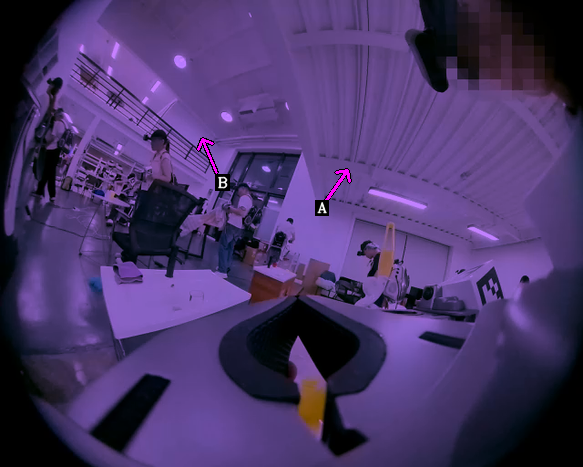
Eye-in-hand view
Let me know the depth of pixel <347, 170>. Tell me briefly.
Pixel <347, 170> sits 2.26 m from the camera.
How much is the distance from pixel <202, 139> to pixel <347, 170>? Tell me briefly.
The segment joining pixel <202, 139> and pixel <347, 170> has a length of 6.53 m.
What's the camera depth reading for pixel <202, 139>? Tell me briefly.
The distance between the lens and pixel <202, 139> is 4.92 m.
